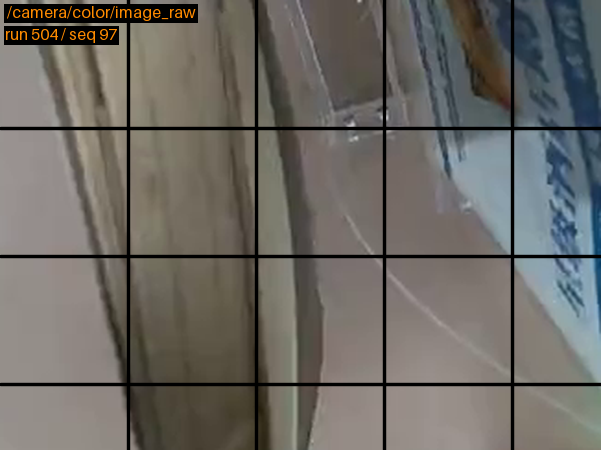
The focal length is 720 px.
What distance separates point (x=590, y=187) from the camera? around 16.0 centimeters
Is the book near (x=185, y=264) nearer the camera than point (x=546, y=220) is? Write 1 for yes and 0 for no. 1
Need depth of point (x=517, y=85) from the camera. around 18.7 centimeters
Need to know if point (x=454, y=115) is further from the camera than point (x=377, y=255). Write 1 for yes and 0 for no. 0
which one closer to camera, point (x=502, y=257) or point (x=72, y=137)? point (x=72, y=137)
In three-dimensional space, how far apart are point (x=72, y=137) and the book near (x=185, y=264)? around 2.0 centimeters
